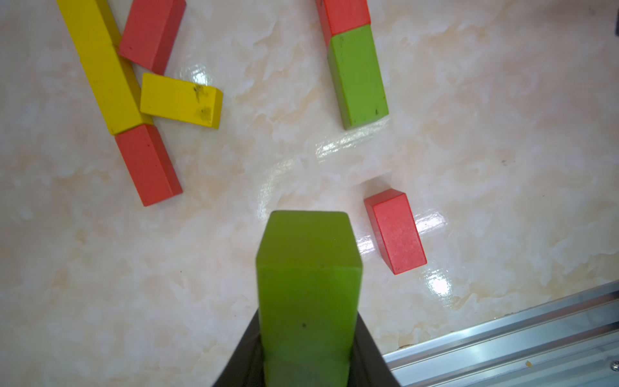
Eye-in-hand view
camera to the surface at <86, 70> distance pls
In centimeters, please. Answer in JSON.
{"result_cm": 17.4}

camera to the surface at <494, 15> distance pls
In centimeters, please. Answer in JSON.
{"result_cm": 17.6}

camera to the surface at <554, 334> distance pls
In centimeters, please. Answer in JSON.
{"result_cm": 21.1}

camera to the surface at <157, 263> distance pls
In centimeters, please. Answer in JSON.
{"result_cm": 20.9}

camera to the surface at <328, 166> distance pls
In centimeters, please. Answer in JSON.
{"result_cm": 19.4}

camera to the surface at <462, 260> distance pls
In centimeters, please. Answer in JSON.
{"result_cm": 20.3}

